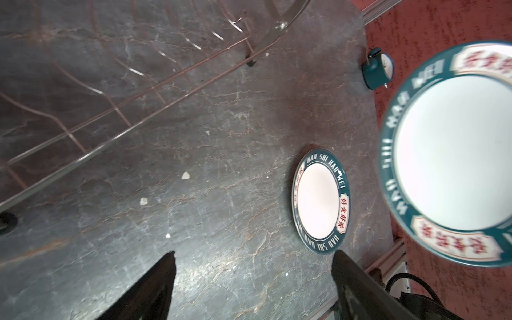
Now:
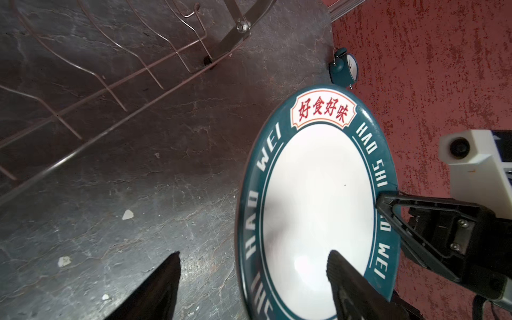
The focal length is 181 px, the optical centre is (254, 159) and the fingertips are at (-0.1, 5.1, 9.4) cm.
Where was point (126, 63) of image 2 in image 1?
[189, 61]
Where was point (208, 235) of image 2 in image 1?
[245, 206]
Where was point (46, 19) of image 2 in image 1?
[141, 30]
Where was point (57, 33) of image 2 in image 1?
[147, 39]
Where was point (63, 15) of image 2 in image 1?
[151, 26]
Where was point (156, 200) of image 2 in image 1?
[205, 168]
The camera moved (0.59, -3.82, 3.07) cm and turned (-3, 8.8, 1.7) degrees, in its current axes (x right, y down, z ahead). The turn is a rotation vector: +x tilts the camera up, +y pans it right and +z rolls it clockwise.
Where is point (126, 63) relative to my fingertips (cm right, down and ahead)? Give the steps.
Match in image 1: (189, 61)
Lens distortion: small
Without the rotation = (189, 61) rotated by (3, -8.8, -1.7) degrees = (149, 43)
Disparity in x = 149 - 126 = 23 px
Pixels from centre = 149 - 254 = -105 px
Depth = (focal length * move right - pixels from centre * move ahead) / disparity = (181 * 0.59 - (-105) * 3.07) / 23 = (106.79 - (-322.35)) / 23 = 429.14 / 23 = 18.7 cm
Right of the camera: about -13.2 cm
Down from the camera: about -9.2 cm
From the fingertips = (right, down, depth) - fingertips = (-13.2, -9.2, 18.7) - (-0.1, 5.1, 9.4) = (-13.1, -14.3, 9.3) cm
Between the fingers? no
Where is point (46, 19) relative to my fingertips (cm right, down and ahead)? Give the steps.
Match in image 1: (141, 30)
Lens distortion: small
Without the rotation = (141, 30) rotated by (3, -8.8, -1.7) degrees = (87, 2)
Disparity in x = 87 - 46 = 41 px
Pixels from centre = 87 - 254 = -167 px
Depth = (focal length * move right - pixels from centre * move ahead) / disparity = (181 * 0.59 - (-167) * 3.07) / 41 = (106.79 - (-512.69)) / 41 = 619.48 / 41 = 15.1 cm
Right of the camera: about -17.5 cm
Down from the camera: about -10.9 cm
From the fingertips = (right, down, depth) - fingertips = (-17.5, -10.9, 15.1) - (-0.1, 5.1, 9.4) = (-17.4, -16.0, 5.7) cm
Between the fingers? no
